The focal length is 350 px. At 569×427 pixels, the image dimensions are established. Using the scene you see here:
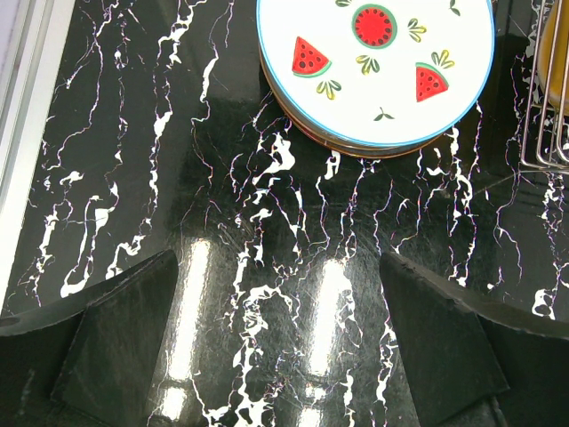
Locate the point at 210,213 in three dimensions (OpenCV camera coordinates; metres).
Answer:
(-0.075, -0.004, 0.345)

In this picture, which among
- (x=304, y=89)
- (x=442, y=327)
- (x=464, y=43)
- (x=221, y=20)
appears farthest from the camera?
(x=221, y=20)

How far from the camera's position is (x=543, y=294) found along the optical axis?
0.361m

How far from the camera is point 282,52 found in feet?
0.915

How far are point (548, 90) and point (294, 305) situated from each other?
12.26 inches

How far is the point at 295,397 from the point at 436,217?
230 millimetres

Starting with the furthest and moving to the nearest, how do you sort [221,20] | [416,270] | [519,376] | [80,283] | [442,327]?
[221,20]
[80,283]
[416,270]
[442,327]
[519,376]

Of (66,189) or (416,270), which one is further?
(66,189)

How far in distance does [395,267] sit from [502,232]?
296 mm

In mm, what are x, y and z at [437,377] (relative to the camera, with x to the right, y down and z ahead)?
(43, 46, 98)

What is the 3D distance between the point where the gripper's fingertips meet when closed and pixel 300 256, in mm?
200

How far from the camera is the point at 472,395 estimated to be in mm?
80

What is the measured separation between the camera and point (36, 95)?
344mm

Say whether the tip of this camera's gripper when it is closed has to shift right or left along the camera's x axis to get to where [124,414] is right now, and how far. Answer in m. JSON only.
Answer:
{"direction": "left", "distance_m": 0.045}

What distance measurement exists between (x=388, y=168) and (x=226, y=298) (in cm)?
21.1

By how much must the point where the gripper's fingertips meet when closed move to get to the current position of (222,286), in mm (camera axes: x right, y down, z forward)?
(-60, 50, 192)

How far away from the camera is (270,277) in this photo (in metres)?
0.345

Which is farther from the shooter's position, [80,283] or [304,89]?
[80,283]

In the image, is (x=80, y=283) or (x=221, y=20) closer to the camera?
(x=80, y=283)

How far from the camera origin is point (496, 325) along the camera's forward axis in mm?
72

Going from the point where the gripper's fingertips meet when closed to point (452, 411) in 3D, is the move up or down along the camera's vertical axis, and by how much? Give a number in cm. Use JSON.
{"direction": "down", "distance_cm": 3.1}

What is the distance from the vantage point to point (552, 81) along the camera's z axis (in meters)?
0.316

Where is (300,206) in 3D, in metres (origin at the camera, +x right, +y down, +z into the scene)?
(0.014, -0.010, 0.351)

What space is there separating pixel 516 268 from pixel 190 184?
0.348 meters

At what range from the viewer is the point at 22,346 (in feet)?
0.197

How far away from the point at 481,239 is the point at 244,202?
25.0cm

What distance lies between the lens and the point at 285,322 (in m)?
0.343
